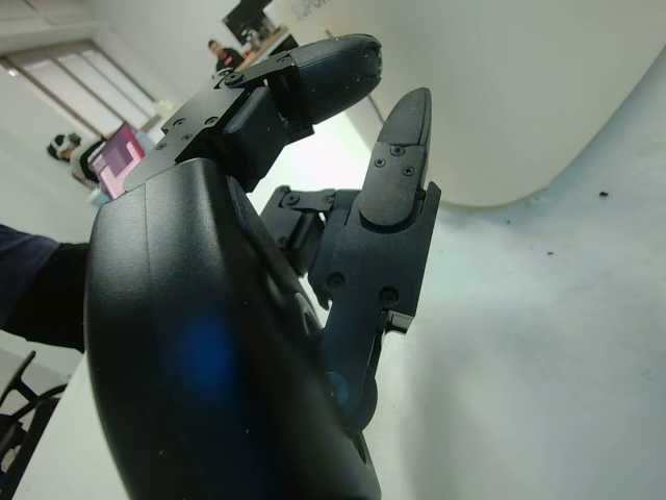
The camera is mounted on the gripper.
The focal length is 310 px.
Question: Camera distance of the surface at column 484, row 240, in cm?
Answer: 15.5

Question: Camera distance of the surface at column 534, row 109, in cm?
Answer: 12.8

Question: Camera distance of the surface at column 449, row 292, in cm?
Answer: 15.1

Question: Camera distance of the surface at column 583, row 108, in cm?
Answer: 13.2

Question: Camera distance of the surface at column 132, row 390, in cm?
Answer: 5.0

